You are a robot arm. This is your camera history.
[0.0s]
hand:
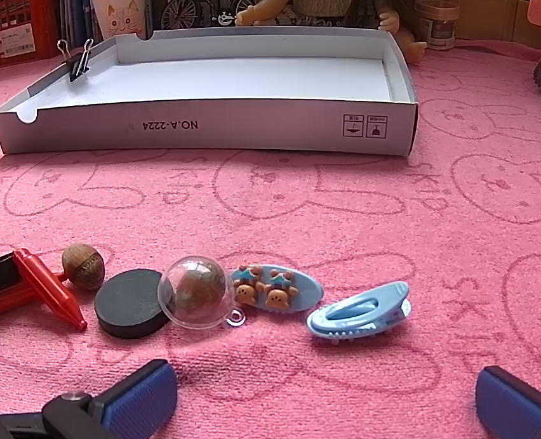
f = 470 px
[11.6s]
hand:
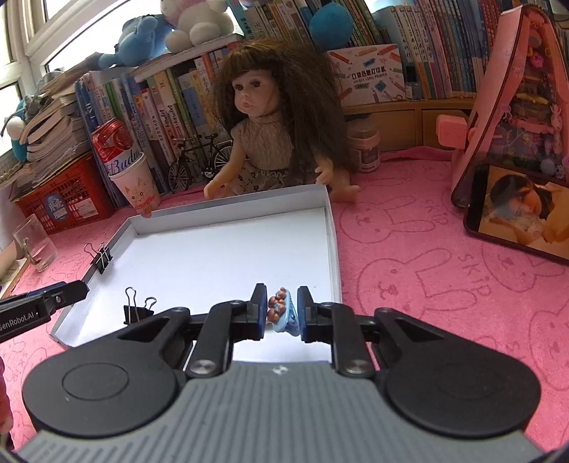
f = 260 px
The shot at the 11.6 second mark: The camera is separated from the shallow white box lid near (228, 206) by 33.4 cm.
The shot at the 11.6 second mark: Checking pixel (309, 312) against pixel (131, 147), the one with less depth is pixel (309, 312).
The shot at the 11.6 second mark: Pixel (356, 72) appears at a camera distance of 34.8 cm.
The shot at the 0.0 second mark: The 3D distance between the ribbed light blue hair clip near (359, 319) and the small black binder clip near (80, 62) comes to 37.6 cm.
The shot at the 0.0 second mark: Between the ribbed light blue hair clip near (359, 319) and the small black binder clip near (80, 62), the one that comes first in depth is the ribbed light blue hair clip.
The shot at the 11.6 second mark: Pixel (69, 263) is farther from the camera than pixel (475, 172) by 15.4 cm.
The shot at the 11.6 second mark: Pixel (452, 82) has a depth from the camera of 35.0 cm.
